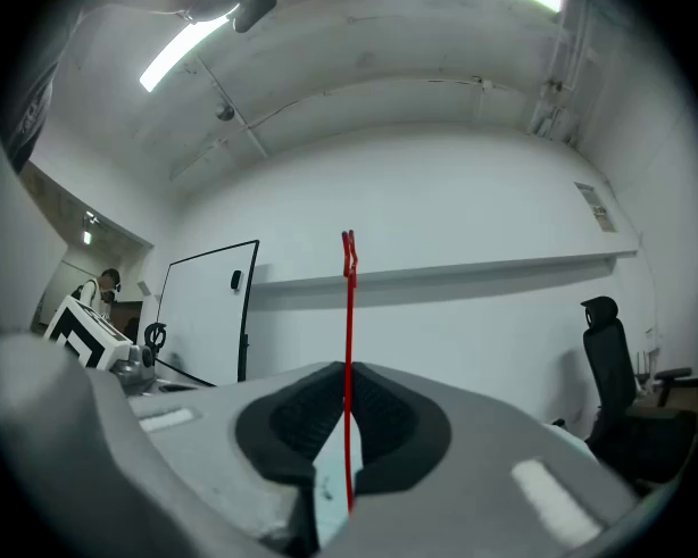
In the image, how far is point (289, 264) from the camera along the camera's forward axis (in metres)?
1.072

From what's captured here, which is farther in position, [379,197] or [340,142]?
[340,142]

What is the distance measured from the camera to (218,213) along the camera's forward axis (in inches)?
61.21

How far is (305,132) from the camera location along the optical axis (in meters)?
1.506

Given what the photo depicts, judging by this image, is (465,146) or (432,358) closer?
(432,358)

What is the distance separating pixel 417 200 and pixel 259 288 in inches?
49.05

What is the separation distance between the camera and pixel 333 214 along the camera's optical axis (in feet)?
3.725

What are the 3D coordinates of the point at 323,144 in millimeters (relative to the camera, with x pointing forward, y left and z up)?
(1528, 271, 1415)

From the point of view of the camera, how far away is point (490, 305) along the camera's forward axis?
2.829 feet

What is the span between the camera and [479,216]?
0.894 meters

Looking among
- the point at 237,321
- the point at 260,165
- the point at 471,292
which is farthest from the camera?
the point at 260,165

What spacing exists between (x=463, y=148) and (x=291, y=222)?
5.282ft

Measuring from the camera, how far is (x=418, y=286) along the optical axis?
100.3cm

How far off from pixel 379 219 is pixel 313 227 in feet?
1.463

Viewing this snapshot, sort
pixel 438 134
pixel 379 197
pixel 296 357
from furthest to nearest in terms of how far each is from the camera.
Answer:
pixel 438 134 → pixel 379 197 → pixel 296 357

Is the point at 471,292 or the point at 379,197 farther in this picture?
the point at 379,197

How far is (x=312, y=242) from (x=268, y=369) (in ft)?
2.971

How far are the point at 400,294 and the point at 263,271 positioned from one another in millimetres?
917

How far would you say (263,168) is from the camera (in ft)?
5.360

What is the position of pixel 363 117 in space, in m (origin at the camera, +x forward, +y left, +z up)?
(1.377, -0.146, 1.668)

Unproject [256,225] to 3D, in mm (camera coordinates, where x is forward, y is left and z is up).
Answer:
(1293, 770, 442)

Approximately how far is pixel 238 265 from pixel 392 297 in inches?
38.75

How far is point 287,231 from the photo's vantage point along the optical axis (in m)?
1.182
